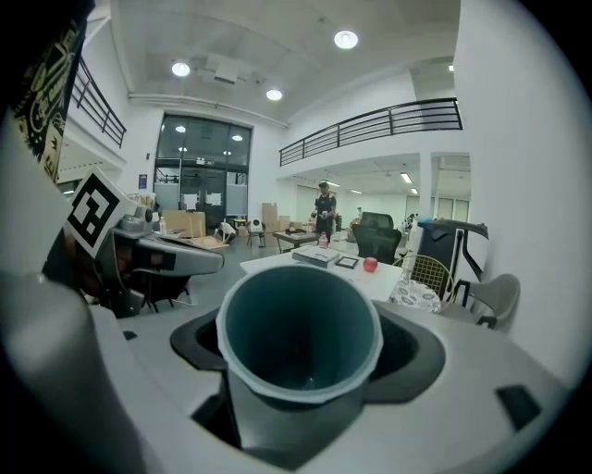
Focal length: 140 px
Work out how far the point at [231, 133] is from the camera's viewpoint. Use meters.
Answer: 4.62 meters
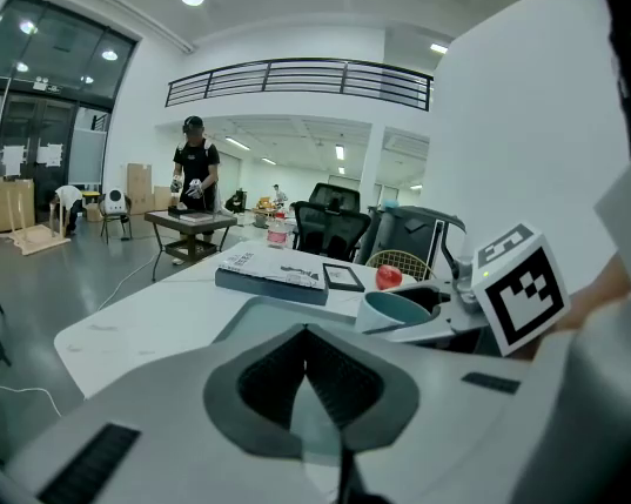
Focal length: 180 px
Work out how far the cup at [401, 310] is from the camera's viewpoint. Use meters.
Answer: 0.20 meters
